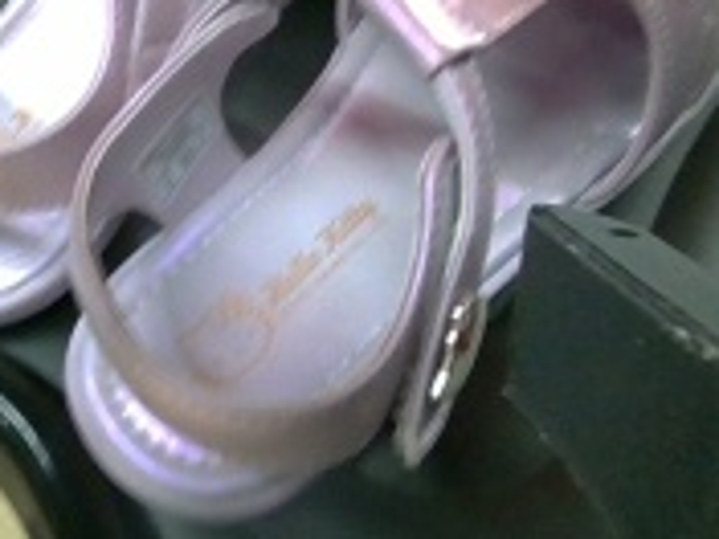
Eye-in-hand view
Query: At what distance from the camera does the surface at <247, 202> appear in inches? A rough figure will do. Answer in a sentence.
Result: The depth of the surface at <247, 202> is 7in.
Query: At what distance from the camera does the surface at <504, 512> appear in inches? A rough figure will do. Answer in a sentence.
Result: Measured from the camera, the surface at <504, 512> is 7in away.
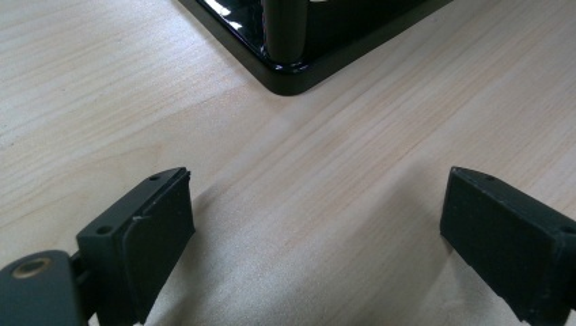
Query: At what distance from the camera does the surface at <227, 198> appear in inches? A rough figure will do. Answer in a sentence.
Result: The depth of the surface at <227, 198> is 4in.
Query: At what distance from the camera does the surface at <404, 69> appear in inches? A rough figure will do. Answer in a sentence.
Result: Measured from the camera, the surface at <404, 69> is 5in away.
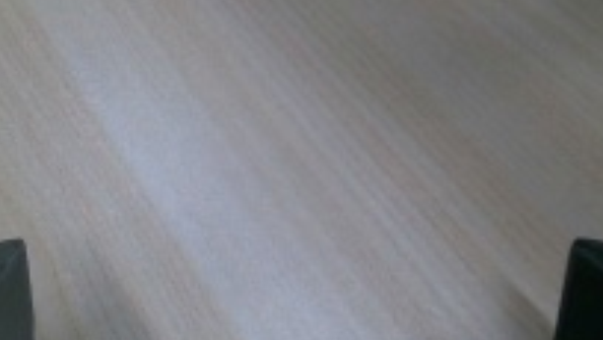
Query: At what distance from the camera does the surface at <403, 45> appear in inches? A rough figure will do. Answer in a sentence.
Result: The depth of the surface at <403, 45> is 6in.
Query: At what distance from the camera does the surface at <536, 175> appear in inches? A rough figure will do. Answer in a sentence.
Result: Measured from the camera, the surface at <536, 175> is 5in away.
